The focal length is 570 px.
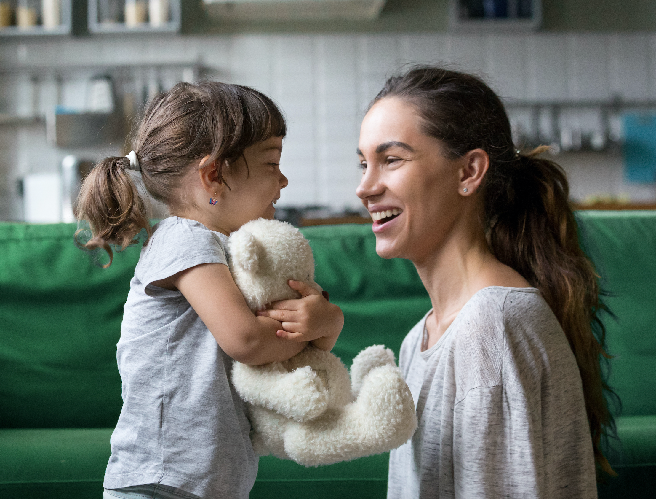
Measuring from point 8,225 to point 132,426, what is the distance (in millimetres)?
1077

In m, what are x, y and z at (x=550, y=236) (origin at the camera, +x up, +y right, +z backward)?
(0.03, 0.43, -1.10)

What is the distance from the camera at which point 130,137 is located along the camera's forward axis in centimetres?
104

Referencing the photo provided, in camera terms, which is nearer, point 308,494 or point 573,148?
point 308,494

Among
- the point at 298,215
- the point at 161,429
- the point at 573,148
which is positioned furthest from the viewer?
the point at 573,148

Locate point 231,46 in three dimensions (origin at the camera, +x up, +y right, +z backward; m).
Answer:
(1.65, -0.78, -4.61)

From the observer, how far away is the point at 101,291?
5.37ft

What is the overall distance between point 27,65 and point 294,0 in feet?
7.40

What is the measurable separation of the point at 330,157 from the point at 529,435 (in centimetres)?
396

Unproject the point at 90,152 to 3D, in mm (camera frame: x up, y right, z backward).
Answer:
(765, -1885, -4520)

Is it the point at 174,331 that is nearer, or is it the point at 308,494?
the point at 174,331

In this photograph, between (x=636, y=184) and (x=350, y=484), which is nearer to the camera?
(x=350, y=484)

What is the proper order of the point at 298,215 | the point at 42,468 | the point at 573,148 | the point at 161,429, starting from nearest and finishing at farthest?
1. the point at 161,429
2. the point at 42,468
3. the point at 298,215
4. the point at 573,148

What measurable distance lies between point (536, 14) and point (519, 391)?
14.4 ft

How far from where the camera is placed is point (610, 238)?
1735 mm

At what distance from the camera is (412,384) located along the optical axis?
113 centimetres

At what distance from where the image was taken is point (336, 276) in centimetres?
172

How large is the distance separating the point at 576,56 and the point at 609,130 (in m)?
0.67

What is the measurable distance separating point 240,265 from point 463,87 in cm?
59

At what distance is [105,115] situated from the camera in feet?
14.0

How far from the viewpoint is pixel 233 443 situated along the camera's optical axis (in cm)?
81

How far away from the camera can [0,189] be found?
4.57 metres

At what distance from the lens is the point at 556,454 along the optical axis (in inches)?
36.4
